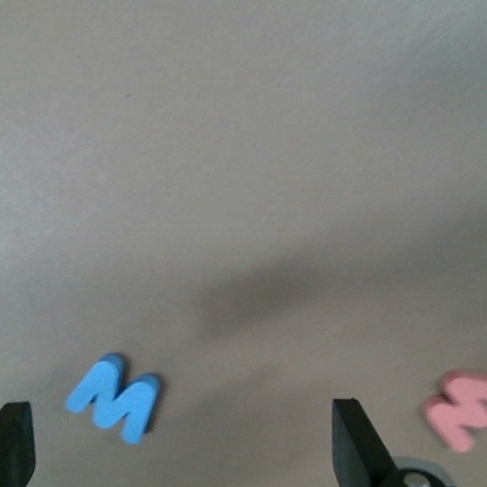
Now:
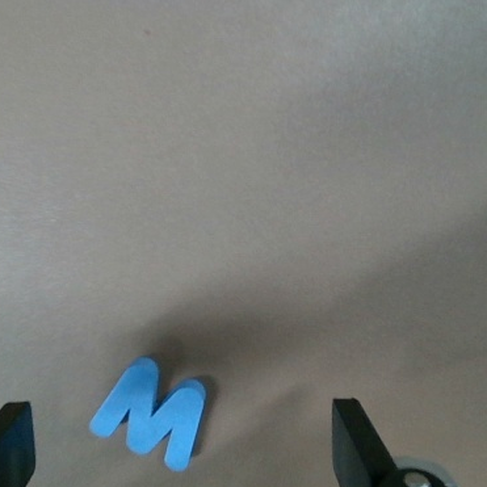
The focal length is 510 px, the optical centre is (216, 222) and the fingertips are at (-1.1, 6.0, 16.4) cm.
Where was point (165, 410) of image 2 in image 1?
[124, 397]
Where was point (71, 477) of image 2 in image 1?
[48, 441]
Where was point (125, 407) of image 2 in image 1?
[93, 392]
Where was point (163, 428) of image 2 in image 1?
[122, 411]
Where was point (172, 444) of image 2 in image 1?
[128, 423]
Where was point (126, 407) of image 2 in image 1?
[94, 392]
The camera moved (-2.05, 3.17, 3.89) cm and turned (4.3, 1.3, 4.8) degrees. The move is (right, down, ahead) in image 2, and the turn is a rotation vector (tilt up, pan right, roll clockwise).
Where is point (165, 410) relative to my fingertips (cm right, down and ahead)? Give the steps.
Match in image 1: (124, 397)
Lens distortion: small
Corrected for the turn = (124, 397) rotated by (-4.3, -1.3, -4.8) degrees = (126, 450)
Parallax in y = 450 - 410 = 40 px
Pixels from centre = 450 - 222 = 228 px
Depth = (focal length · move down - pixels from centre · move ahead) / parallax = (510 · 3.17 - 228 · 3.89) / 40 = (1616.7 - 886.92) / 40 = 729.78 / 40 = 18.2 cm
Right of the camera = (x - centre x) · depth / focal length = (165 - 216) · 18.2 / 510 = -1.8 cm
Down from the camera = (y - centre y) · depth / focal length = (410 - 222) · 18.2 / 510 = 6.7 cm
Offset = (right, down, depth) - fingertips = (-1.8, 6.7, 18.2) - (-1.1, 6.0, 16.4) = (-0.7, 0.7, 1.8) cm
If I closed now, would that point be between the fingertips? no
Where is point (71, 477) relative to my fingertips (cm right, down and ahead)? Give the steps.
Match in image 1: (48, 441)
Lens distortion: small
Corrected for the turn = (48, 441) rotated by (-4.3, -1.3, -4.8) degrees = (50, 504)
Parallax in y = 504 - 477 = 27 px
Pixels from centre = 504 - 222 = 282 px
Depth = (focal length · move down - pixels from centre · move ahead) / parallax = (510 · 3.17 - 282 · 3.89) / 27 = (1616.7 - 1096.98) / 27 = 519.72 / 27 = 19.2 cm
Right of the camera = (x - centre x) · depth / focal length = (71 - 216) · 19.2 / 510 = -5.5 cm
Down from the camera = (y - centre y) · depth / focal length = (477 - 222) · 19.2 / 510 = 9.6 cm
Offset = (right, down, depth) - fingertips = (-5.5, 9.6, 19.2) - (-1.1, 6.0, 16.4) = (-4.4, 3.6, 2.8) cm
If I closed now, would that point be between the fingertips? no
